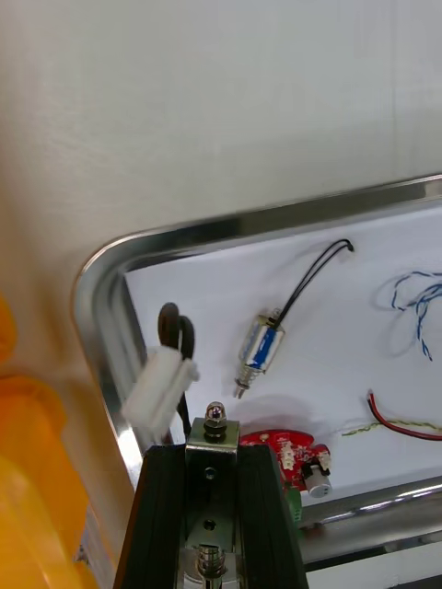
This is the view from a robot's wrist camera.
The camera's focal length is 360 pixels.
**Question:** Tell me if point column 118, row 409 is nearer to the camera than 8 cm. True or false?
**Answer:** False

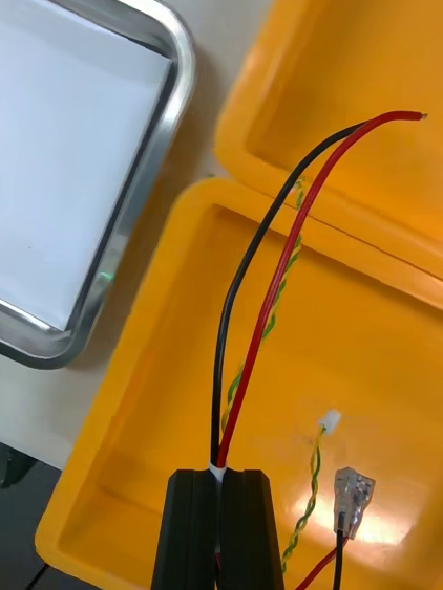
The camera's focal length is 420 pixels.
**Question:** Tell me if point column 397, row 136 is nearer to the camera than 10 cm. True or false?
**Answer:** False

